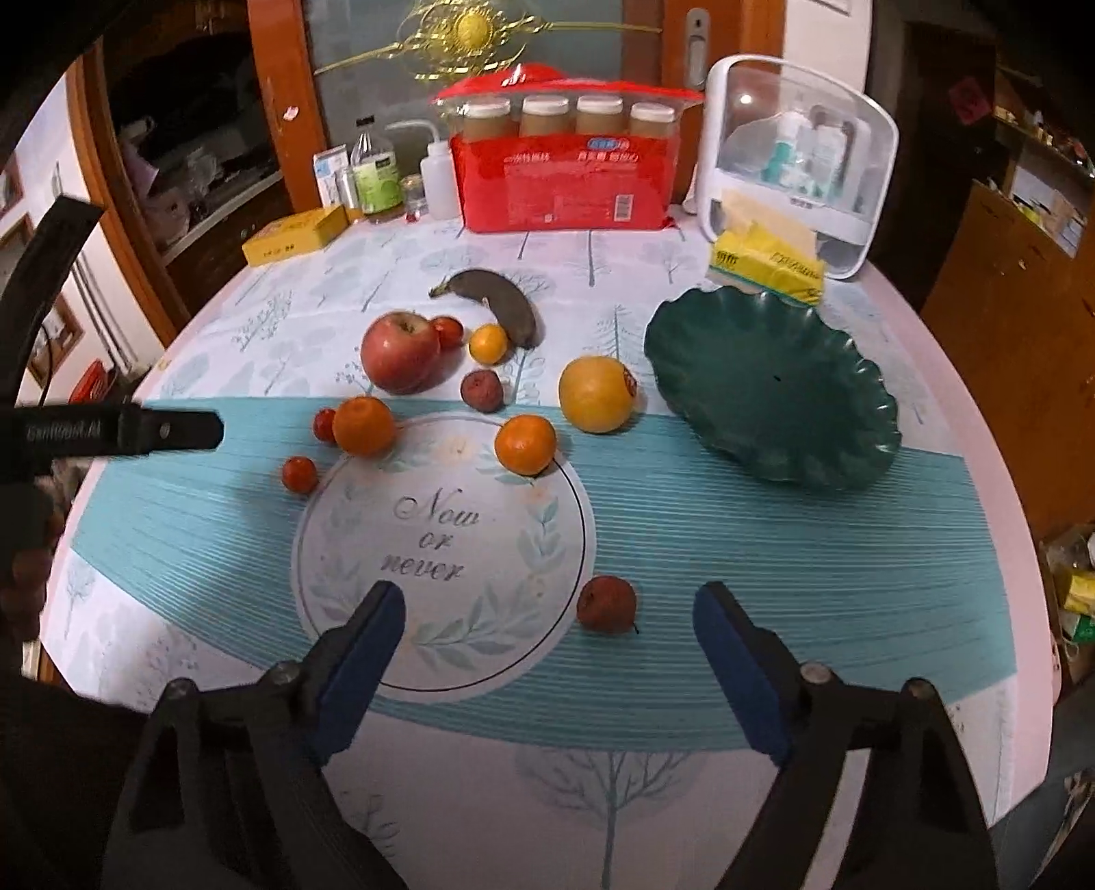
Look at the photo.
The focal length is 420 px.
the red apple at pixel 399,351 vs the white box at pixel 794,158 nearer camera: The red apple.
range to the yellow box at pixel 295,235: 507 millimetres.
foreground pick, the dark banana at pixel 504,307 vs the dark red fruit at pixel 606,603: The dark red fruit.
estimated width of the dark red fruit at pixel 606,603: 31 millimetres.
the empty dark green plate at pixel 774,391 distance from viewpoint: 306 millimetres.
